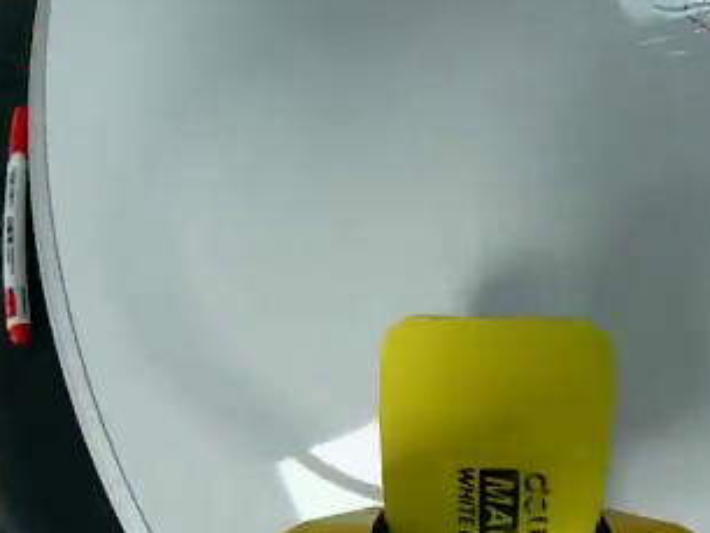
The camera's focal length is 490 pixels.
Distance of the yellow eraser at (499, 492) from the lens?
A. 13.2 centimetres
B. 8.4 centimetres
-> B.
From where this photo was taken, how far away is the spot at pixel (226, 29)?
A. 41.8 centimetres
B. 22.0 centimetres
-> B.
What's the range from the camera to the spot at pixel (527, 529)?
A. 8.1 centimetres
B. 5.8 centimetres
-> A.
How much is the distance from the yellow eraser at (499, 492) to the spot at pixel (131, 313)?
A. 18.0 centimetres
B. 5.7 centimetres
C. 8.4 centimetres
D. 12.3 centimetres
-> A.
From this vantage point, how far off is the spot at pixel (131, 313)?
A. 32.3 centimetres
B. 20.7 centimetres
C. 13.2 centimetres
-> B.
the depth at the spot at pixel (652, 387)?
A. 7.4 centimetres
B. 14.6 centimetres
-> B.
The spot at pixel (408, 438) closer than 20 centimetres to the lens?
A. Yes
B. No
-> A.
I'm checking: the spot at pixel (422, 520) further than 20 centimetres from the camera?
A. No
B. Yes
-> A.
